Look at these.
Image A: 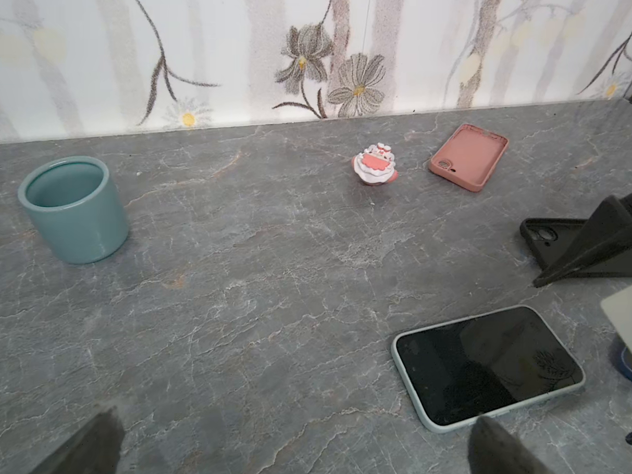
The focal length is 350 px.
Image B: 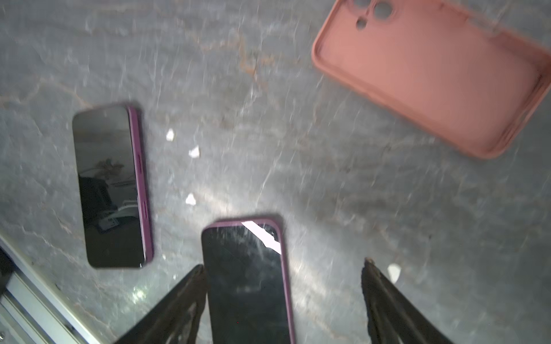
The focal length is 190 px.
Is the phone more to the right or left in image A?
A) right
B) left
A
